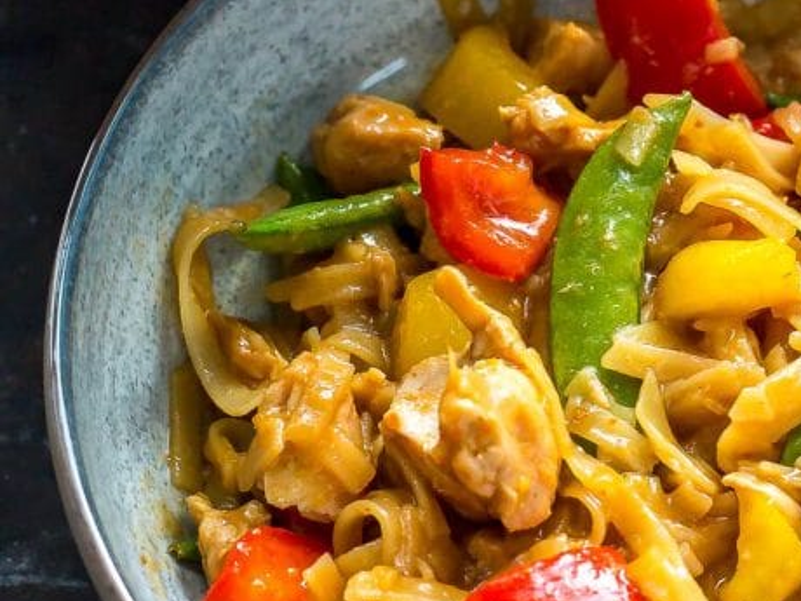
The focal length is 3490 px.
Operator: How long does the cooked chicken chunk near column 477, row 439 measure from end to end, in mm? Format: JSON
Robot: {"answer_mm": 33}
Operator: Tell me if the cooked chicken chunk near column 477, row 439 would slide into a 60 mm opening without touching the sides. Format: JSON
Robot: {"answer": true}
